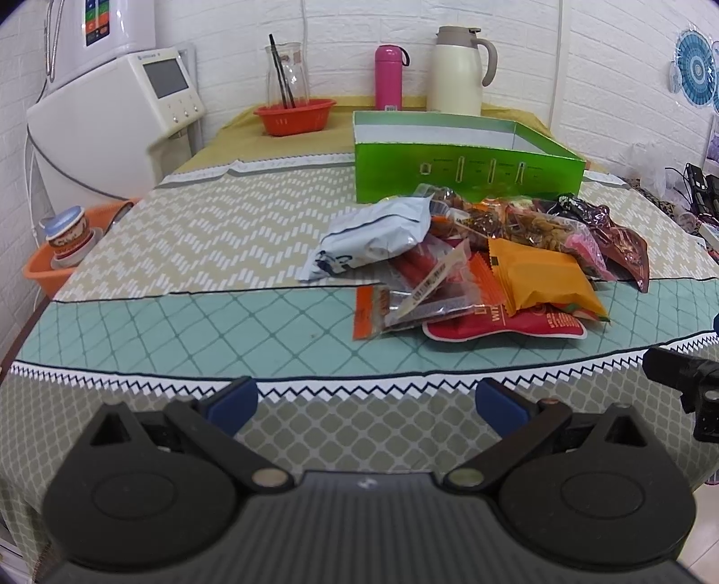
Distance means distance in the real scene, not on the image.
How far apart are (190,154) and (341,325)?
82.7 centimetres

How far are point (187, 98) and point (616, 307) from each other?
0.893 m

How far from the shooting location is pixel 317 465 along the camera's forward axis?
5.69 inches

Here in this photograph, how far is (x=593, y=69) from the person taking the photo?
24.75 inches

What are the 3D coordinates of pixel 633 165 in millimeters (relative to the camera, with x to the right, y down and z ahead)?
(888, -452, 802)

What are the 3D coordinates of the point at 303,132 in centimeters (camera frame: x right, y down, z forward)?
(-14.3, -34.8, 63.2)

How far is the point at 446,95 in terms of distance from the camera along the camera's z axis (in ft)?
2.086

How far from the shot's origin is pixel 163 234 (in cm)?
31.9

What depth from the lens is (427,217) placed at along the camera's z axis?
0.225 metres

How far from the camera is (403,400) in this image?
17.4cm

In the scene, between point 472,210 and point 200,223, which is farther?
point 200,223

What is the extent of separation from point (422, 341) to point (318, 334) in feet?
0.216

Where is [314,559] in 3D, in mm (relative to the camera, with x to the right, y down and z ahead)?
(-8, 39, 39)

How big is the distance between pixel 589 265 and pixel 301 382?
22.8cm

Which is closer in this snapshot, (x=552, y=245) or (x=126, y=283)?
(x=552, y=245)

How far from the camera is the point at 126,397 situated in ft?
0.544

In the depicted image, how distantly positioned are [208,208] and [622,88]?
1.141 m

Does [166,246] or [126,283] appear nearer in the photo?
[126,283]

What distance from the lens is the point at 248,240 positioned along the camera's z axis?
0.301 meters

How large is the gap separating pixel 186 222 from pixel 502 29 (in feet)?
2.785

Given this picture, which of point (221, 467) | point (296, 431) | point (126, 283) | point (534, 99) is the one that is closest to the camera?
point (221, 467)

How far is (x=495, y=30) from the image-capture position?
60.0 centimetres

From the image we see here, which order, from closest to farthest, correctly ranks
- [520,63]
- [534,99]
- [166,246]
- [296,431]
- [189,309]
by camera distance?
1. [296,431]
2. [189,309]
3. [166,246]
4. [520,63]
5. [534,99]
